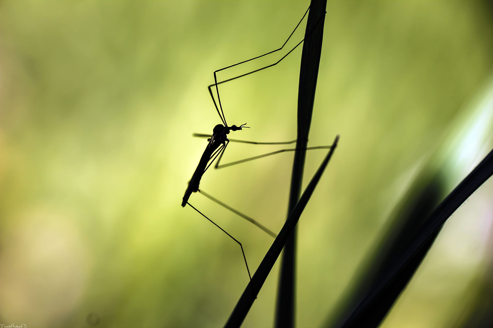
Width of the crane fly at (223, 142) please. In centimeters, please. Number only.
2.3
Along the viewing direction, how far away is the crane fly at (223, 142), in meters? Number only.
0.051
